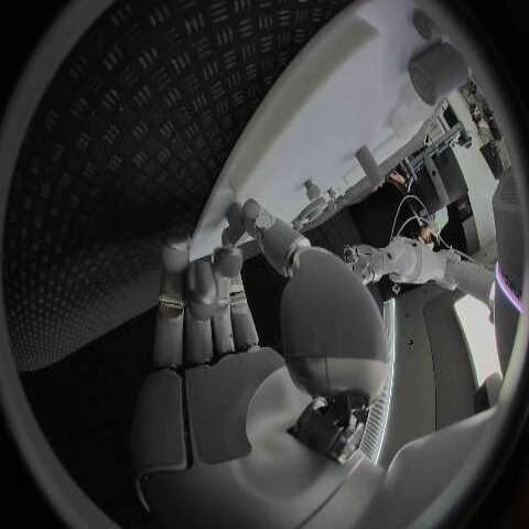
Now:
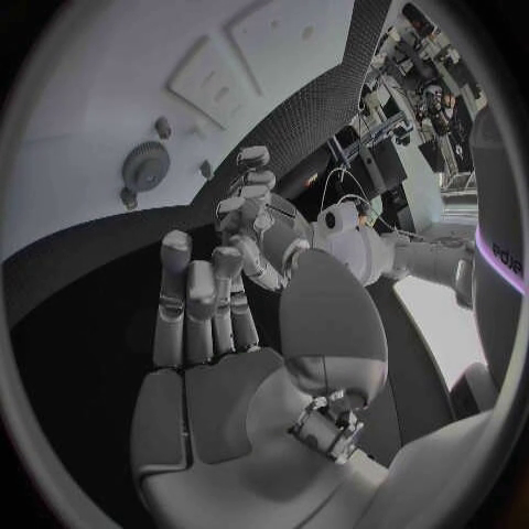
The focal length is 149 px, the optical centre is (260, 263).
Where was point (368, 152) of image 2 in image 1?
[432, 163]
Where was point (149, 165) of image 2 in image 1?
[319, 210]
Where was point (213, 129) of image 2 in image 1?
[344, 185]
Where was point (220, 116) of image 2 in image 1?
[352, 180]
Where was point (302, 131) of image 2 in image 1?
[383, 167]
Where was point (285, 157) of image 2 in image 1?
[368, 182]
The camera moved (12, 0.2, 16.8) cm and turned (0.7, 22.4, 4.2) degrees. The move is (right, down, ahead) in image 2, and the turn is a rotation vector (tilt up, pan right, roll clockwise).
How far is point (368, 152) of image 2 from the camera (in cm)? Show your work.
Match in image 1: (432, 163)
Lens distortion: too large to triangulate
Depth by eye ≈ 86.3 cm
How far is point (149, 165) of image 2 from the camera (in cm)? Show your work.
Match in image 1: (319, 210)
Lens distortion: too large to triangulate
Depth by eye ≈ 12.3 cm
